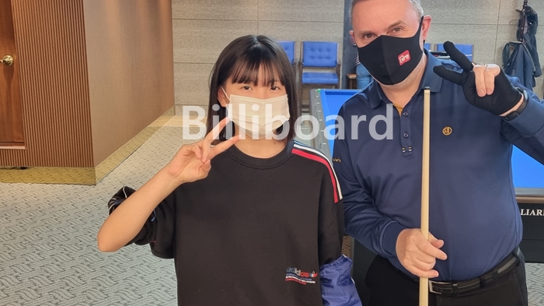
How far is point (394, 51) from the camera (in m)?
1.17
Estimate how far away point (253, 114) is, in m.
1.18
